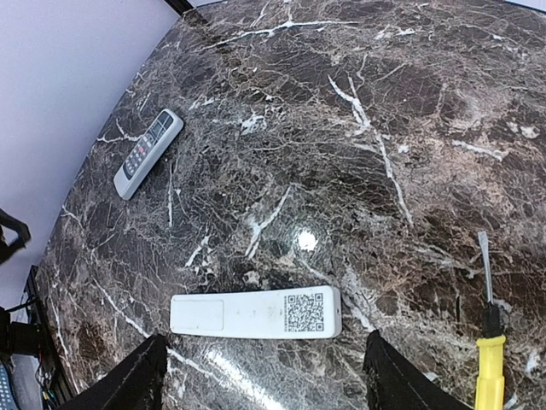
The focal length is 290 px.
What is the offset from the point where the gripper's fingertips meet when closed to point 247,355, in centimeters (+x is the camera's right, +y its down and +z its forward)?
(-1.4, 6.9, 12.2)

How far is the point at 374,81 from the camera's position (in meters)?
0.241

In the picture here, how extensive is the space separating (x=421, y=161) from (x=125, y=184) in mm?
348

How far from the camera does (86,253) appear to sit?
397mm

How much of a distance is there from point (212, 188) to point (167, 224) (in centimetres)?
7.0

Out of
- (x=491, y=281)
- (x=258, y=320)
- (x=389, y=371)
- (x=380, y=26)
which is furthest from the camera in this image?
(x=380, y=26)

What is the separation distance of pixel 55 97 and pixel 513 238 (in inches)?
28.22

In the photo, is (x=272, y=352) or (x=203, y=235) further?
(x=203, y=235)

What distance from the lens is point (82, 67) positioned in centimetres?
48.3

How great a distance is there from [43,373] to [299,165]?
560 millimetres

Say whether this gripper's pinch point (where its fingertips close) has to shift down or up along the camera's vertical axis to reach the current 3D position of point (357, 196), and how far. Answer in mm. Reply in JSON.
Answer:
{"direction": "up", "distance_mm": 59}

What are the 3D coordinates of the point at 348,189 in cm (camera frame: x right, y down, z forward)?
(6.5, -1.3, 22.2)

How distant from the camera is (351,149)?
23.1 cm

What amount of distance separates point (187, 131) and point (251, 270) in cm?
20.6

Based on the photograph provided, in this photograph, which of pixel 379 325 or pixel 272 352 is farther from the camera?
pixel 272 352

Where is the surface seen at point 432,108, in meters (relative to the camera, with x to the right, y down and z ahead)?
(0.137, -0.080, 0.204)

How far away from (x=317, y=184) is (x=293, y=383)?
0.519 ft

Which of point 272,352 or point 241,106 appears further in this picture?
point 241,106

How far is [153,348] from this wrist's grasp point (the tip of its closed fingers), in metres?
0.039

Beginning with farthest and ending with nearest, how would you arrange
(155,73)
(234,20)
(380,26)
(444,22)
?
(155,73), (234,20), (380,26), (444,22)

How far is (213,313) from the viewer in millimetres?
220

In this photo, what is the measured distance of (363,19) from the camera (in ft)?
0.898

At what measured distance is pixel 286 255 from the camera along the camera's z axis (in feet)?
0.754

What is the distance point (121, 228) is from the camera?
362 mm

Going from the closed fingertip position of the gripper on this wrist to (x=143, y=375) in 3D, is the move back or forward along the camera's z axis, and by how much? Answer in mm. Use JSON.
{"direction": "back", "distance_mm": 20}

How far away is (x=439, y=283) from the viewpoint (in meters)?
0.165

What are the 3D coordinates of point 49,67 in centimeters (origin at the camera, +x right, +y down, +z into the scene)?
(-43.3, -27.6, 43.0)
